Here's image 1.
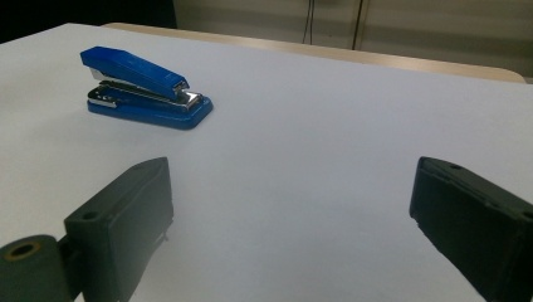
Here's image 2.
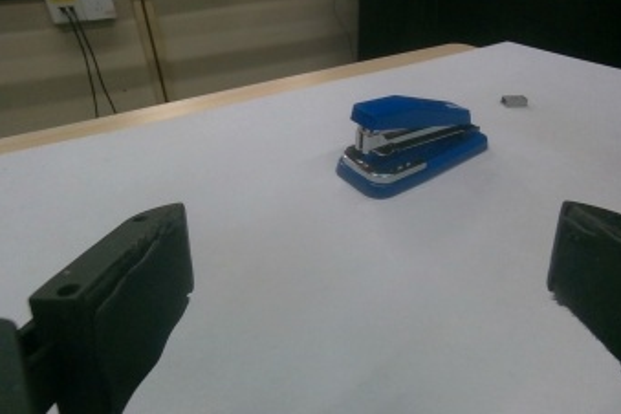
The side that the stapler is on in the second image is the right.
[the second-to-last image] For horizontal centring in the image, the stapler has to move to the right.
